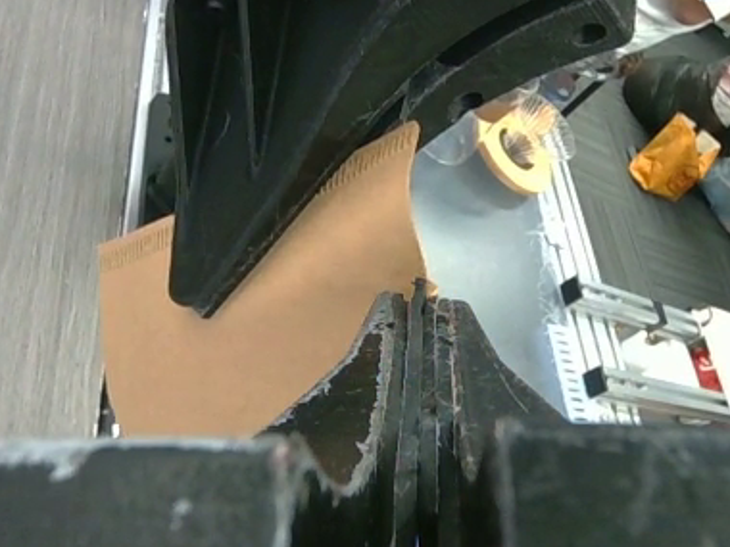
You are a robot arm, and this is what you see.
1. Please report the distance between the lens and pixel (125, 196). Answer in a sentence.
Relative to the camera, pixel (125, 196) sits at a depth of 59.4 centimeters.
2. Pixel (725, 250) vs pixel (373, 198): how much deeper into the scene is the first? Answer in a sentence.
Behind pixel (373, 198), at a greater camera distance, sits pixel (725, 250), by 315.2 centimeters.
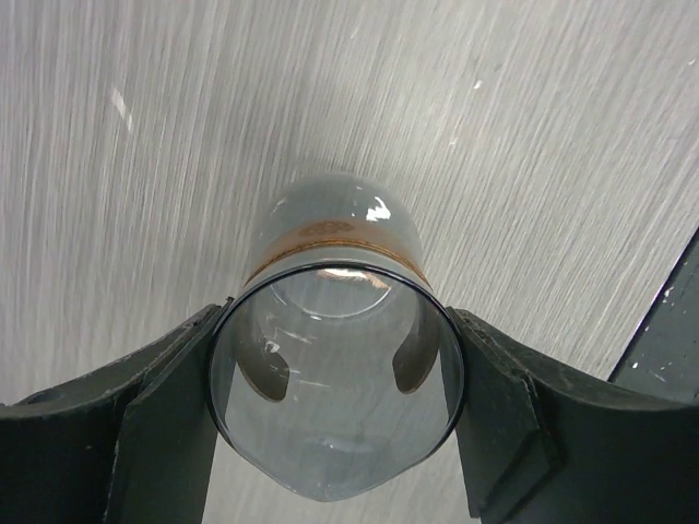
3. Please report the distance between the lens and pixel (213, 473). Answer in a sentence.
Relative to the camera, pixel (213, 473) sits at a depth of 34.4 centimeters.
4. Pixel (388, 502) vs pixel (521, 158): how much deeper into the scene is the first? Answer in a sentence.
Behind pixel (521, 158), at a greater camera distance, sits pixel (388, 502), by 8.7 centimeters.
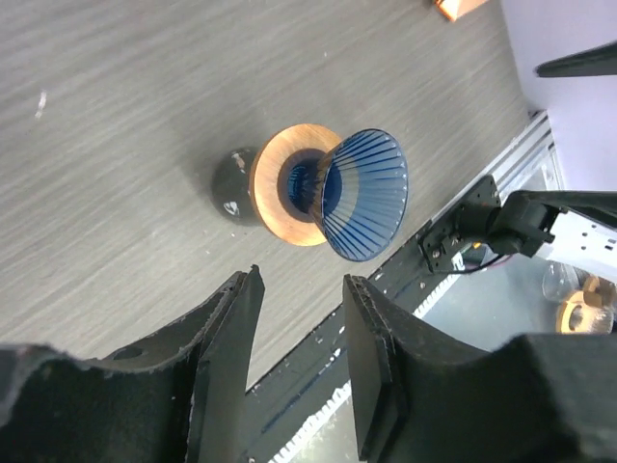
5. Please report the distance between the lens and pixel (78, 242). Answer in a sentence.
Relative to the camera, pixel (78, 242) sits at a depth of 35.6 centimeters.
